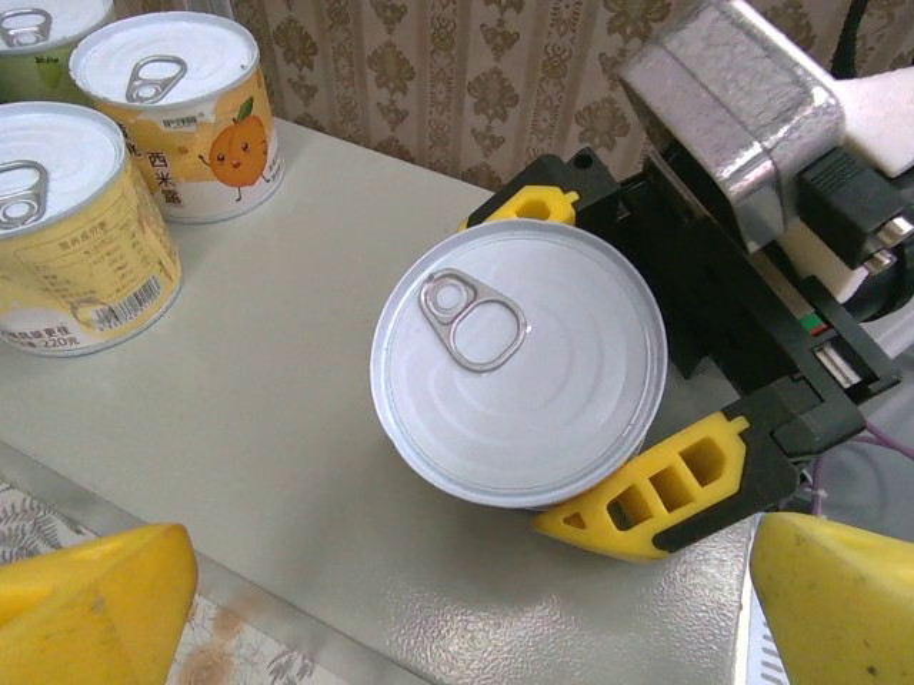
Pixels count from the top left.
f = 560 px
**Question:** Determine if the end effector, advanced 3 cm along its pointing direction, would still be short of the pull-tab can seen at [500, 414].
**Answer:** Yep.

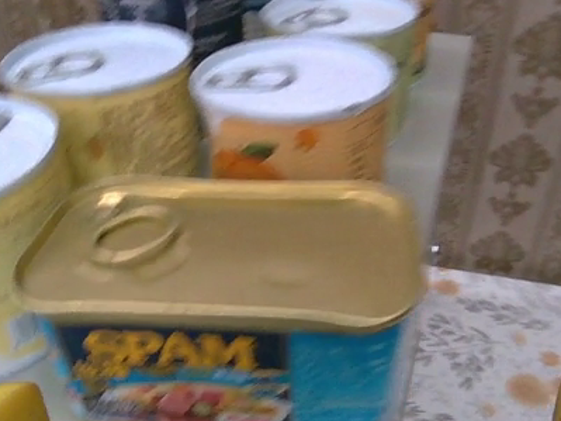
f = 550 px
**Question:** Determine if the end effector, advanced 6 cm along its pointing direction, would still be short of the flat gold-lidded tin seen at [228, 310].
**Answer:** Nope.

